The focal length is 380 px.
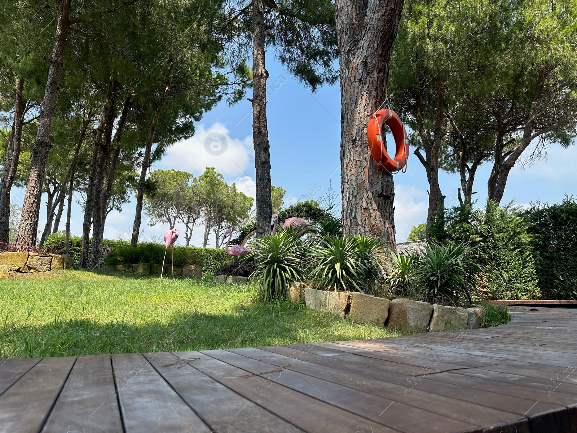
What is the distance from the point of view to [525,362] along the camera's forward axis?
177 centimetres

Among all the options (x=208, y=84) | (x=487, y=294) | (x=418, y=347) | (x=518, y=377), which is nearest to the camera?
(x=518, y=377)

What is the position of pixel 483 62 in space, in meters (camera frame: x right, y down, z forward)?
(5.16, -4.08, 9.95)

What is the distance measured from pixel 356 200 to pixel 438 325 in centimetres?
179

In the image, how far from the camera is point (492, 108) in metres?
12.1

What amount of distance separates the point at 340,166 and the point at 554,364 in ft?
11.6

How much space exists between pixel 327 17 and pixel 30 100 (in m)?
10.5

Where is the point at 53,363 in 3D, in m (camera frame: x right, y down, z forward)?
(-0.99, 0.62, 1.58)

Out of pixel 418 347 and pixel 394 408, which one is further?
pixel 418 347

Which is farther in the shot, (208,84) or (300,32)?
(208,84)

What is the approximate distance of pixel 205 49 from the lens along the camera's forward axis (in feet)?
31.9

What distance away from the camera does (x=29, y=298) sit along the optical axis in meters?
4.43

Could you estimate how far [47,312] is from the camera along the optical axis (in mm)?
3633

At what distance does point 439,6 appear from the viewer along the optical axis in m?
9.44

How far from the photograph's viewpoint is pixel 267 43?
10.1 m

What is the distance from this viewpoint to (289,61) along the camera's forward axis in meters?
10.3

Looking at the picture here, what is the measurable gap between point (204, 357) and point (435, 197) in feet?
32.6

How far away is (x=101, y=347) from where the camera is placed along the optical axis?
2438 millimetres

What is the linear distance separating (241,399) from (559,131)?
1503 centimetres

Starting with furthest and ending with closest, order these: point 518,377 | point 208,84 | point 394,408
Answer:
point 208,84, point 518,377, point 394,408

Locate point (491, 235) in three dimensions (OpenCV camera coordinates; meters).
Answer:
(3.63, 0.33, 6.71)

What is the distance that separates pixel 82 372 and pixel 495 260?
272 inches

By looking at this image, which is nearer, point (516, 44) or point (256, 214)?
point (256, 214)
